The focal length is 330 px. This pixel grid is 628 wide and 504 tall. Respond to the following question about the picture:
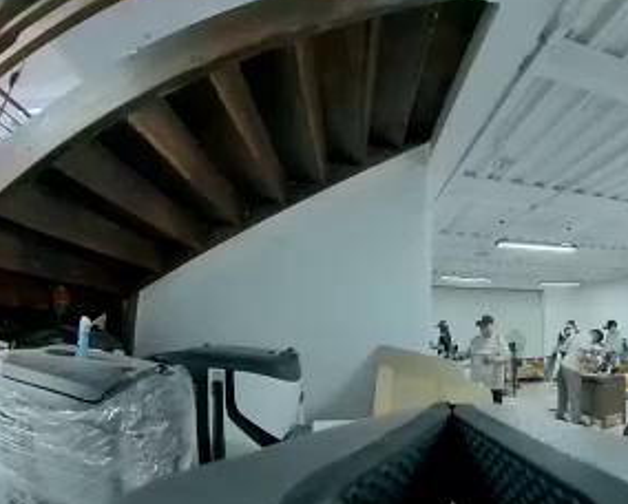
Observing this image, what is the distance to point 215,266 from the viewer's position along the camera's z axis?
2.111 meters

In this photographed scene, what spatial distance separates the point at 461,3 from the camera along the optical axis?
1047mm

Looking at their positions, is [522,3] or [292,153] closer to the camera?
[522,3]

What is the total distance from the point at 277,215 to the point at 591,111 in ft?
6.851

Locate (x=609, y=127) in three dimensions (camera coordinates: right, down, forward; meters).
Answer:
(1.876, -0.867, 1.523)

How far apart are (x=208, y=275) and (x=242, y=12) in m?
1.498

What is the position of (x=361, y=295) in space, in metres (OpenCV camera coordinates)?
(0.277, 0.261, 2.008)

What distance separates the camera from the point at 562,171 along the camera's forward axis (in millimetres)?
2199

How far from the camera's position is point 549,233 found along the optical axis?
347.2 cm

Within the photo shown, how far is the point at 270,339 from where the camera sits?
2008 mm

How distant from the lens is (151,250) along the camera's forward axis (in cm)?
194.8

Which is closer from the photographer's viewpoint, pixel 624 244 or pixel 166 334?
pixel 166 334

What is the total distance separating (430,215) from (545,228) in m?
2.343

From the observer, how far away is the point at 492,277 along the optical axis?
452.6 centimetres

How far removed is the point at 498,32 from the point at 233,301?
1933 mm

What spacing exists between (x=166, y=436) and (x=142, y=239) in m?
1.253

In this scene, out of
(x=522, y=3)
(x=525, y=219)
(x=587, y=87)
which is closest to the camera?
(x=522, y=3)

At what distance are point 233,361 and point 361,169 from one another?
130.5 centimetres

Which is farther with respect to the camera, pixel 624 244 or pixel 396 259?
pixel 624 244

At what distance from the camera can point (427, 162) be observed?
83.69 inches

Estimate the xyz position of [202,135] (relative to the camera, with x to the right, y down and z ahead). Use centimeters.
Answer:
(-46.1, -45.1, 135.7)

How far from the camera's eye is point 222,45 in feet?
2.985

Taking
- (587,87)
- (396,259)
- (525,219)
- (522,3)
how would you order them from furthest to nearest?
(525,219)
(396,259)
(587,87)
(522,3)
